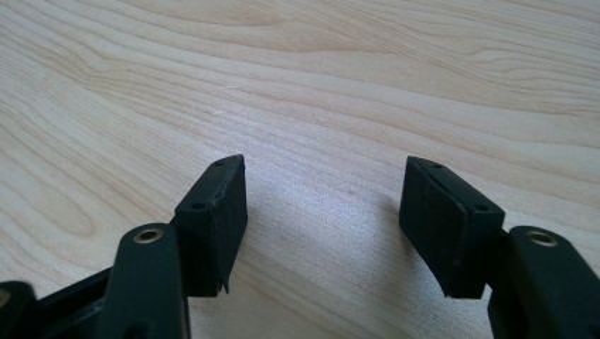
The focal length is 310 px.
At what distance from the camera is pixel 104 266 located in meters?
0.098

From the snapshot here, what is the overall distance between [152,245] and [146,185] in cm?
5.8

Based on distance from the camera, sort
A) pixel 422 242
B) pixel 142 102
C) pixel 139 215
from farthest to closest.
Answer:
1. pixel 142 102
2. pixel 139 215
3. pixel 422 242

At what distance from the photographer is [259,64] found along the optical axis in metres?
0.144

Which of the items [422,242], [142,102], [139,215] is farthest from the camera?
[142,102]

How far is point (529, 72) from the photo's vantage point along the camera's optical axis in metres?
0.142

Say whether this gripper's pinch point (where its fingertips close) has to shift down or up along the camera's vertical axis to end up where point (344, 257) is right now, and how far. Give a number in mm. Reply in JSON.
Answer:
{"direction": "down", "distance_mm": 22}

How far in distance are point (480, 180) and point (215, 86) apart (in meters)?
0.115

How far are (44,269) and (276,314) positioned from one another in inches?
2.99

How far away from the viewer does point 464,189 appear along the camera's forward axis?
0.238ft

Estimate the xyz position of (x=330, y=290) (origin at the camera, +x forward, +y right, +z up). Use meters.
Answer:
(0.095, 0.010, -0.038)

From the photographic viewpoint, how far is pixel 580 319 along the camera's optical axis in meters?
0.046

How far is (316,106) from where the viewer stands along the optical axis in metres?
0.132

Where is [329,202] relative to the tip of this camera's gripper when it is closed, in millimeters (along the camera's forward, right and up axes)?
(-3, 2, -5)

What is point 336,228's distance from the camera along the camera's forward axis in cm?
10.5

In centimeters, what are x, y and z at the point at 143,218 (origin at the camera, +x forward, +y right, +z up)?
(10.6, -5.4, -1.7)

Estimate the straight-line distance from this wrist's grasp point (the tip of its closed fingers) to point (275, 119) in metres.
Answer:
0.037

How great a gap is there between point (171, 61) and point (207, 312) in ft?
0.371

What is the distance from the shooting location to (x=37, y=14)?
0.162 metres

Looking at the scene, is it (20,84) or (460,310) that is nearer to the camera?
(460,310)

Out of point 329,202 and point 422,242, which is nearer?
point 422,242

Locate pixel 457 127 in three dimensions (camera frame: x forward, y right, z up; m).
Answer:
(0.126, 0.065, 0.017)

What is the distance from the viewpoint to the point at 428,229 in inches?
3.11

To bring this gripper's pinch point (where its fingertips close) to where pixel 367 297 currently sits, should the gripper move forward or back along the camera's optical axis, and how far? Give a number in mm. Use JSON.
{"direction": "back", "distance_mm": 18}

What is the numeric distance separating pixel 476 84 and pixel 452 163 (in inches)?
1.85

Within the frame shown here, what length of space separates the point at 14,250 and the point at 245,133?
8.6cm
